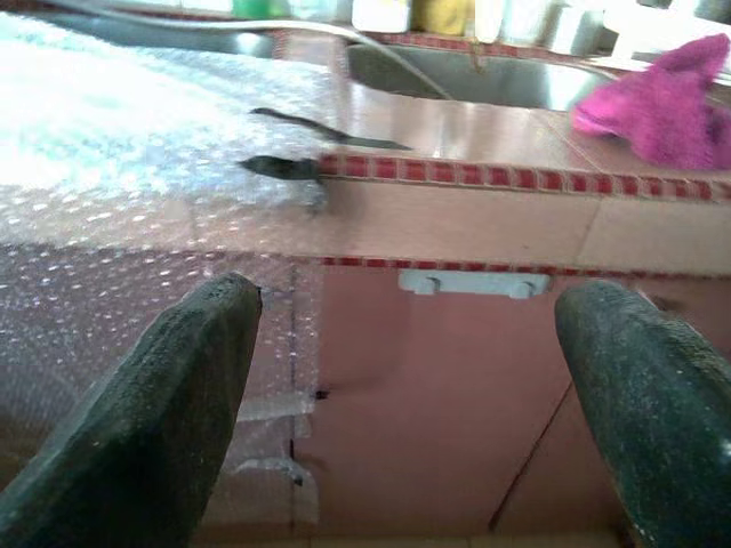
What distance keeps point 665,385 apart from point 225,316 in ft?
0.23

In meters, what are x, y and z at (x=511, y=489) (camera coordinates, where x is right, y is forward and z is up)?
(0.241, 0.737, -0.363)

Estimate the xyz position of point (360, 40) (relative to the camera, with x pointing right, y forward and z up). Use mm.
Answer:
(-3, 687, 338)

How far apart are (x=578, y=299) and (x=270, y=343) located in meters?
0.30

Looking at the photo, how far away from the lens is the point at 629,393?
7.3 centimetres

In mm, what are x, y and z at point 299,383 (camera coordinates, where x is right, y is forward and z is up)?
(-56, 404, -104)

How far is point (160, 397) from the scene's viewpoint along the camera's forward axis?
61mm

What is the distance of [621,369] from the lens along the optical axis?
7.6 cm

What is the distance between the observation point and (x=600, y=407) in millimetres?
82

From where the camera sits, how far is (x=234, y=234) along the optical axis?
0.30m

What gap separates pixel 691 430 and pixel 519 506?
846mm

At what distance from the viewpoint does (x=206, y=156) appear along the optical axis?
0.28 m

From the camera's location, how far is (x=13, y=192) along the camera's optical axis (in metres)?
0.27

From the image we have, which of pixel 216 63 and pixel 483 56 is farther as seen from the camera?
pixel 483 56

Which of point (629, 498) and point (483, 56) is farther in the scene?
point (483, 56)

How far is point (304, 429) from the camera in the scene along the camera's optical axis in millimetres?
576

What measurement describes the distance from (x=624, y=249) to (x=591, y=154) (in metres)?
0.08

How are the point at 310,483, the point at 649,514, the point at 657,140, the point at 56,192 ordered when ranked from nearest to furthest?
the point at 649,514 → the point at 56,192 → the point at 657,140 → the point at 310,483

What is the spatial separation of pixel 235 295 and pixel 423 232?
260 mm

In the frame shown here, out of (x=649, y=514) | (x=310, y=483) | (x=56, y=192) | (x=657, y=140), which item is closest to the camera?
(x=649, y=514)

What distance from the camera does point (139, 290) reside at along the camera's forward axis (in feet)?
1.07

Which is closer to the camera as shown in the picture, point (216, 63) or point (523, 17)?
point (216, 63)

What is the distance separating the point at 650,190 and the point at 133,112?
0.36 metres
